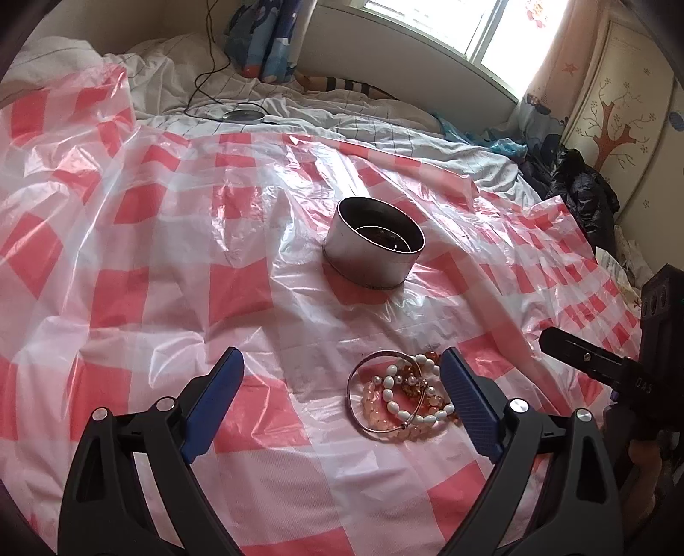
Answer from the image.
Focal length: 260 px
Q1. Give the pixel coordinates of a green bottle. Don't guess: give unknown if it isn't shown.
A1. unknown

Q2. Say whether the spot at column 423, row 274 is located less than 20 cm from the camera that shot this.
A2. Nope

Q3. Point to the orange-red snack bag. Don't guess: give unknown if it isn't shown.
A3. unknown

